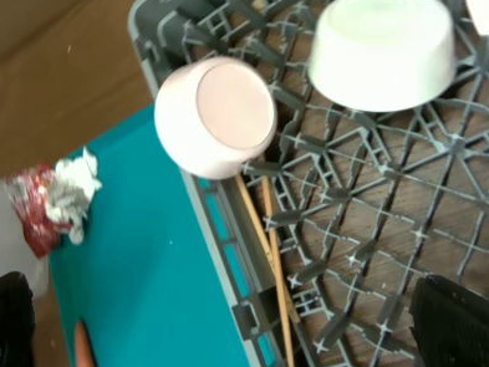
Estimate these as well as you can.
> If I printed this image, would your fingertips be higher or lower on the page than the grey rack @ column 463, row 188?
lower
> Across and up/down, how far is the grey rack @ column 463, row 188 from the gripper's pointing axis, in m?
right 0.209 meters and down 0.107 meters
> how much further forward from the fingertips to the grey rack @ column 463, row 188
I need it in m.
0.234 meters
